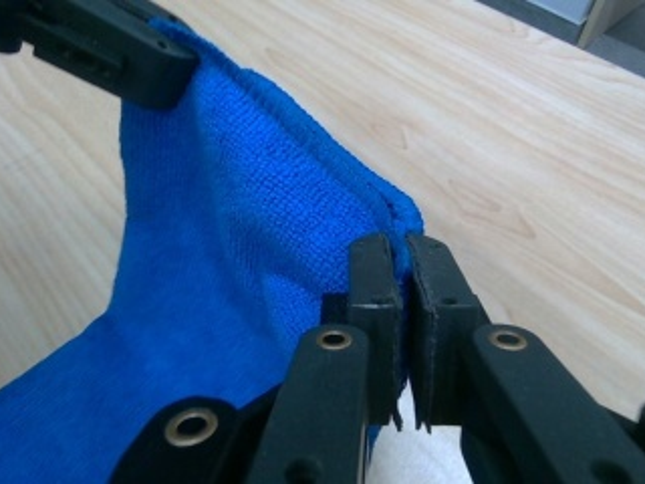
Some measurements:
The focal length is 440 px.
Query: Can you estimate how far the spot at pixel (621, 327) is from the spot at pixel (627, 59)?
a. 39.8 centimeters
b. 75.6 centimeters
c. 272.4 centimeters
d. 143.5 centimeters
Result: d
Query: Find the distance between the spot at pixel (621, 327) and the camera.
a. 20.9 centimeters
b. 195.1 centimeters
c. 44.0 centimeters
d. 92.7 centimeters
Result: a
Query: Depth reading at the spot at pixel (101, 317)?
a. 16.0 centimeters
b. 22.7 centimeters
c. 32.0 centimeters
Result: b
